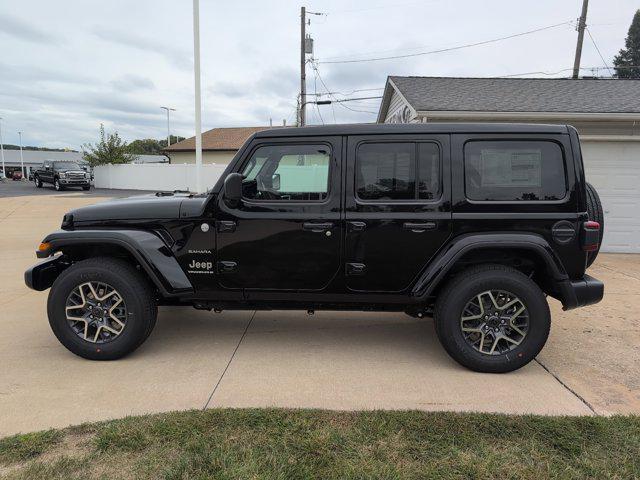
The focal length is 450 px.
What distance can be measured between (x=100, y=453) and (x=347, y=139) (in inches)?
108

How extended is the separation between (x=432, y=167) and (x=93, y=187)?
33682 mm

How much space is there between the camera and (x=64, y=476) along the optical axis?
7.74 feet

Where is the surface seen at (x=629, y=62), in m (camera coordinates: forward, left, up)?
(49.75, -33.93, 19.46)

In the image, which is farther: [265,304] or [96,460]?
[265,304]

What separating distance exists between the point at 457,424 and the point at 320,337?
1851mm

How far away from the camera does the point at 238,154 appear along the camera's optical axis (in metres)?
3.84

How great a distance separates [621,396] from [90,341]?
13.6 ft

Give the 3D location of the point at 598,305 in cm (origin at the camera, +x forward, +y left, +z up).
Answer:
(550, -337, -79)

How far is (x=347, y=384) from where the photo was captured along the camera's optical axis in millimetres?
3469

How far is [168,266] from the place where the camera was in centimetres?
373

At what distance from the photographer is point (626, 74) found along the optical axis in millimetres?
47938

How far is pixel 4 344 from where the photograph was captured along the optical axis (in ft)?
13.7

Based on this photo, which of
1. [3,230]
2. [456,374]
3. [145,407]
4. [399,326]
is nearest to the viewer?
[145,407]

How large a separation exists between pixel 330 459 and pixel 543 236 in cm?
233

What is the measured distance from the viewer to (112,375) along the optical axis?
358 centimetres

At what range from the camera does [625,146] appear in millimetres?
8609

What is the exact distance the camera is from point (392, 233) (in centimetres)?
362

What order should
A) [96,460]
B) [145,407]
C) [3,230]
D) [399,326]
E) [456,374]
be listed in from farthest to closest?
[3,230]
[399,326]
[456,374]
[145,407]
[96,460]

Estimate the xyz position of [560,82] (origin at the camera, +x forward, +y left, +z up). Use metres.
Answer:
(11.51, -6.10, 3.99)

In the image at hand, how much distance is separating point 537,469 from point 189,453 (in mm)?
1905

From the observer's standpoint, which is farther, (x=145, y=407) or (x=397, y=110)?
(x=397, y=110)

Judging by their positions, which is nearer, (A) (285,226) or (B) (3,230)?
(A) (285,226)
